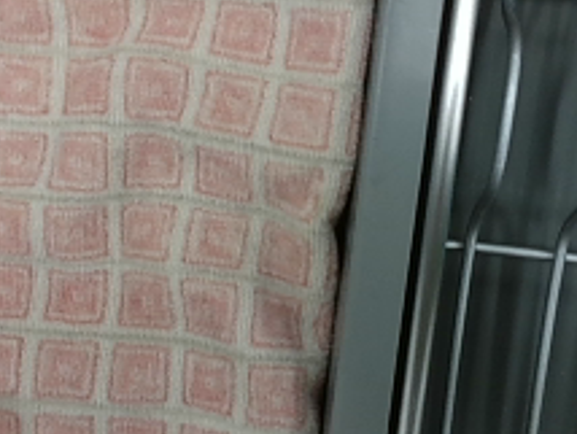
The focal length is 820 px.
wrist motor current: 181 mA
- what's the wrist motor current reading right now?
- The wrist motor current reads 181 mA.
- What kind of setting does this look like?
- Possibly a kitchen, by a sink or rack
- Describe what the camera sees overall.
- A pink and off-white checked cloth covers the left side of the view. Next to it a grey metal edge runs from top to bottom, and on the right there are shiny metal wires over a dark area.
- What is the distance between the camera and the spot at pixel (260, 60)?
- Roughly 23.3 centimeters.
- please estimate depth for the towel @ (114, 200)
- Roughly 25.0 centimeters.
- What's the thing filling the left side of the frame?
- It's a cloth towel with a pink and off-white square pattern.
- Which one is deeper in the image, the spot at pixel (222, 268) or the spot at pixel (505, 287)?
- The spot at pixel (505, 287).
